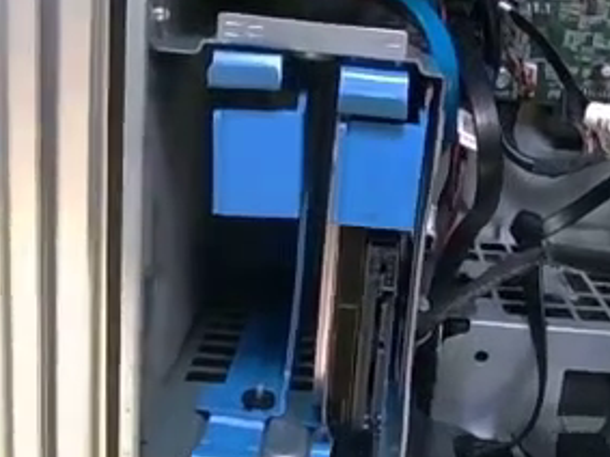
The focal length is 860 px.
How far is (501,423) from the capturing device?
0.282 m

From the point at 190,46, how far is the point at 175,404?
0.112 meters

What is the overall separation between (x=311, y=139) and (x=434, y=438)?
0.108 metres

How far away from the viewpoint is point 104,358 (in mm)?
396

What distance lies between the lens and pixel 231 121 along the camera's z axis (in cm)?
20.3

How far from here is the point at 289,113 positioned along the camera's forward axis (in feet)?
0.663

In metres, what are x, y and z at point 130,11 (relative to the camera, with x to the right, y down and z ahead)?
(-0.037, -0.046, 0.185)

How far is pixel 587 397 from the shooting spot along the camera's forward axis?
283mm

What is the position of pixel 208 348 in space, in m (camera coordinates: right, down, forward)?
(-0.033, 0.041, 0.299)

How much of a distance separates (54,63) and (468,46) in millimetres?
188

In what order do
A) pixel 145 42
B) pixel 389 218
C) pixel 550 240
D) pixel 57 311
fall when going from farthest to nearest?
pixel 57 311 > pixel 550 240 > pixel 389 218 > pixel 145 42

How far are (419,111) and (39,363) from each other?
0.258 meters

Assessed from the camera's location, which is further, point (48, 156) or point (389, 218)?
point (48, 156)

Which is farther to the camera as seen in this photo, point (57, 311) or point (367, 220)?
point (57, 311)

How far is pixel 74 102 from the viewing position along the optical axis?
14.23 inches

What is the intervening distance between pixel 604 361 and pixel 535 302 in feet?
0.108

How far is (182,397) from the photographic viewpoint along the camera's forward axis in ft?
0.863

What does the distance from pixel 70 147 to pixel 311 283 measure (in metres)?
0.162

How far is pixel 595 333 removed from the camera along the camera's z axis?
0.898 feet

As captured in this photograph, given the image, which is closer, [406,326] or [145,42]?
[145,42]

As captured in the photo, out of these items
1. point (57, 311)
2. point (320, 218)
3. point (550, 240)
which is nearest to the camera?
point (320, 218)

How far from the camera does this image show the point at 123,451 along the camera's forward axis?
0.220 meters

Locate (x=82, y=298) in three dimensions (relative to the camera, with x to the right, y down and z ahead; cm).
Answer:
(-9.6, 3.1, 38.8)
